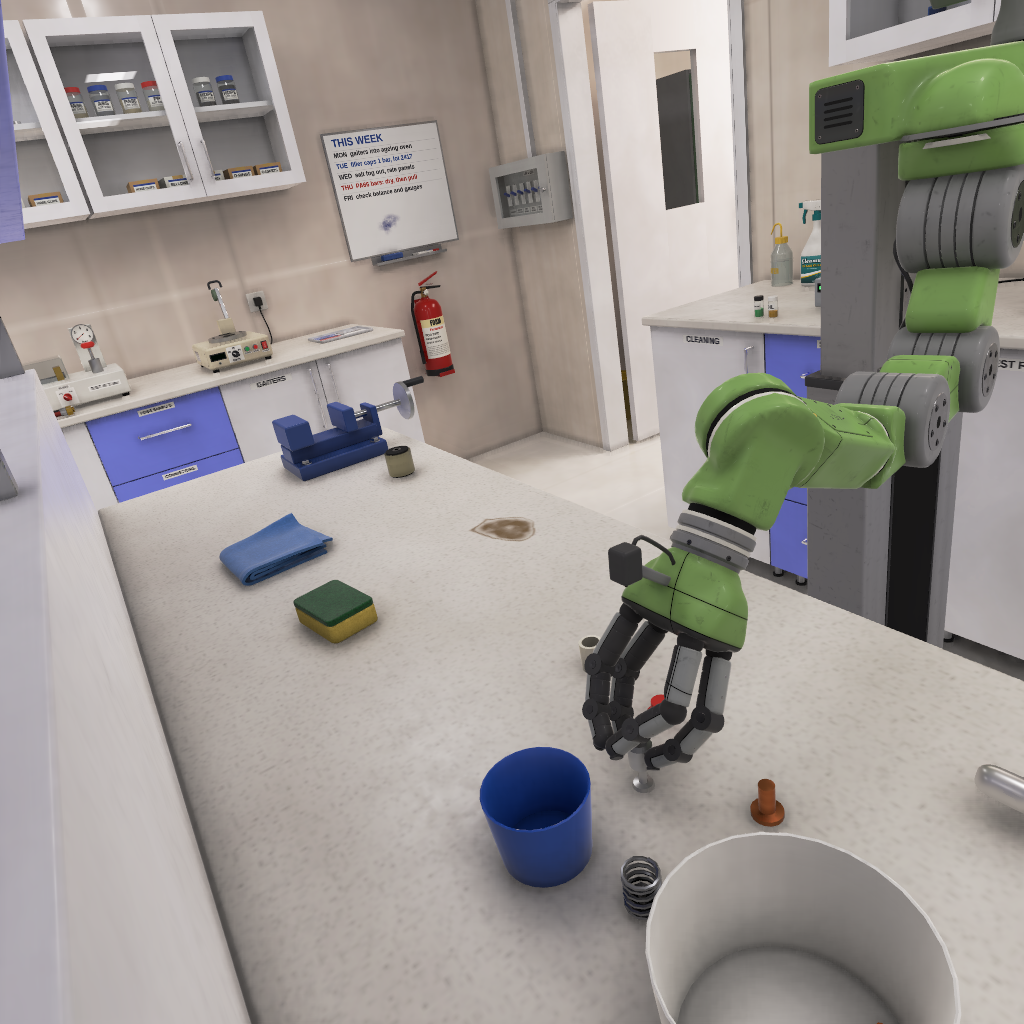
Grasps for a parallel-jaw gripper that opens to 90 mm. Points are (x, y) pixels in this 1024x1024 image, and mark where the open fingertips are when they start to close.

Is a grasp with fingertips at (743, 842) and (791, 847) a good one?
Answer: No

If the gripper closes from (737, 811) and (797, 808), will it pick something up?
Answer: Yes

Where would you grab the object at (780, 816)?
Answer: [[742, 805], [792, 810]]

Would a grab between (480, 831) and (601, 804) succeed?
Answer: Yes

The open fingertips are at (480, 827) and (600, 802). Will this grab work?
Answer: Yes

